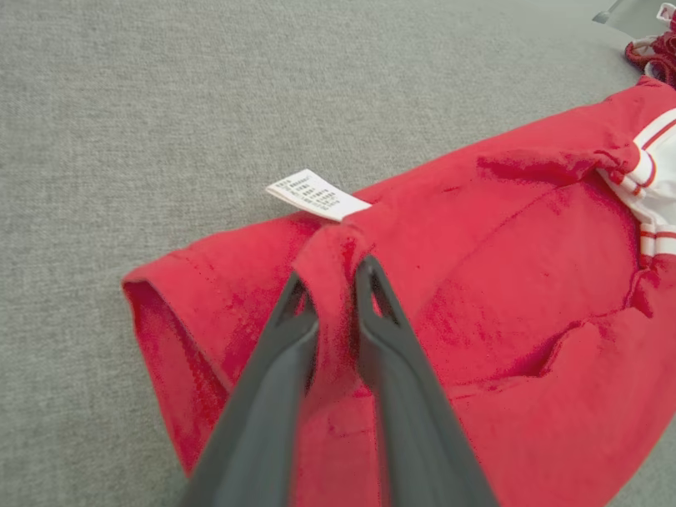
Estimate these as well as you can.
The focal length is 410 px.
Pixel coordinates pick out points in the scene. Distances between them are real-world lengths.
Q: dist point [352, 139] to point [439, 193]? Roughly is fine. Use a full sentence.
A: The vector from point [352, 139] to point [439, 193] has a length of 2 in.
Q: Which one's nearer, point [439, 193] or point [613, 79]? Use a full sentence.
A: Of point [439, 193] and point [613, 79], the one in front from the camera's view is point [439, 193].
Q: Compared with point [352, 139], is point [281, 246] closer to the camera? Write 1 for yes and 0 for no.
A: 1
Q: How far off is point [644, 413] from point [613, 79]? Roughly is fine. Tell me briefly.
A: Straight-line distance, point [613, 79] to point [644, 413]: 13 in.
Q: what is distance of point [644, 413] to the camera
Roughly is fine. Use a full sentence.
A: From where the picture was taken, point [644, 413] is about 7 in away.
